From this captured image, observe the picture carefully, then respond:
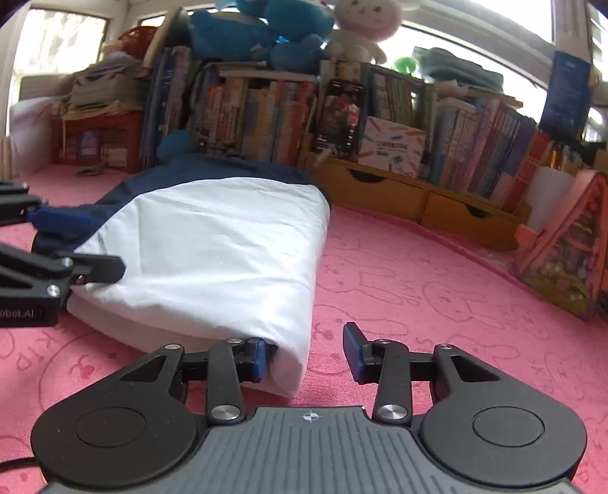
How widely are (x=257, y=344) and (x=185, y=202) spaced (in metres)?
0.14

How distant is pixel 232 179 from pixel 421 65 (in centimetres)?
51.7

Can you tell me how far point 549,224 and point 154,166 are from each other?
2.622 feet

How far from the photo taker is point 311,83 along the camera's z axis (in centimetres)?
45.9

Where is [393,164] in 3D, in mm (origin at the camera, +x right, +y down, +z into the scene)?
(151, -179, 490)

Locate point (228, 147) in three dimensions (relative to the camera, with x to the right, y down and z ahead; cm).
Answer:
(-17.2, -23.7, 54.3)

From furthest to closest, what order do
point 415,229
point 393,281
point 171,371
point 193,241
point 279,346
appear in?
point 415,229 > point 393,281 > point 193,241 > point 279,346 > point 171,371

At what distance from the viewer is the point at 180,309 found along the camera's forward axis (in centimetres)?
12.5

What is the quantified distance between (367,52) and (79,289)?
0.64 m

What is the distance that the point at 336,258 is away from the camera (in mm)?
330

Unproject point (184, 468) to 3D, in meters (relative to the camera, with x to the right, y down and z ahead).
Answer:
(-0.023, 0.037, 0.038)

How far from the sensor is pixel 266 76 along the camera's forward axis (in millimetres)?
471

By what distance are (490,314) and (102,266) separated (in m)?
0.37

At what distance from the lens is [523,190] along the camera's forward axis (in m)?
0.48

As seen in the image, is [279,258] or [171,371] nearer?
[171,371]

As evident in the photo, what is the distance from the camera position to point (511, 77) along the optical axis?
19.97 inches

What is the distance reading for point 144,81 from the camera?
1.516 ft

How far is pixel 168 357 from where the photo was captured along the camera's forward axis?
0.08 meters

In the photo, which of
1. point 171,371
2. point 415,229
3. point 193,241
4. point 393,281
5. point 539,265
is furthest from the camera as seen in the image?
point 415,229

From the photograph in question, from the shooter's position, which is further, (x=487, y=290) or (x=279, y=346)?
(x=487, y=290)

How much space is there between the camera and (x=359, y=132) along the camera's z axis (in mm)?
502

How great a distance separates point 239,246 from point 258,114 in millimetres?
460
